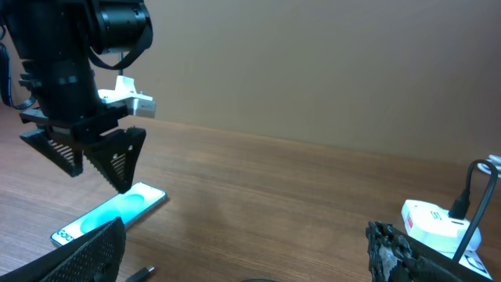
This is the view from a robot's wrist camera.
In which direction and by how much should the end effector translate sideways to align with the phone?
Left 18.1 centimeters.
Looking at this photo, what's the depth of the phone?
Roughly 38.2 centimeters.
